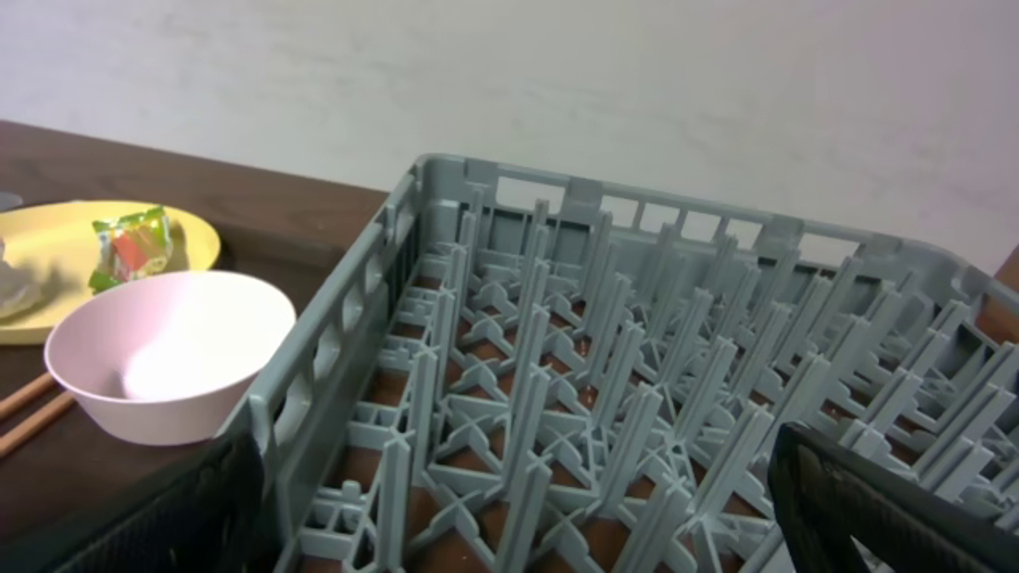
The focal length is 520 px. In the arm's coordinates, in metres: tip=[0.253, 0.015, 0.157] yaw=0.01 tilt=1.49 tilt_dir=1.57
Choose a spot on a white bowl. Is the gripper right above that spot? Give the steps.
White bowl: at (167, 358)
Where the gripper would land: below the image
Error right in the image ≈ -0.194 m
Error up in the image ≈ 0.192 m
Image right, in the arm's axes = (cos(yaw), sin(yaw)) = (cos(0.01), sin(0.01)) = (1.000, 0.010)
Image up, in the arm's axes = (-sin(yaw), cos(yaw)) = (-0.010, 1.000)
Move = error right * image right + error up * image up = -0.194 * (1.000, 0.010) + 0.192 * (-0.010, 1.000) = (-0.196, 0.190) m
Goal = tip + move = (0.253, 0.015) + (-0.196, 0.190) = (0.057, 0.205) m
Length of the move = sqrt((-0.196)^2 + 0.190^2) = 0.273 m
Lined up (within 0.02 m)? 0.273 >= 0.02, so no
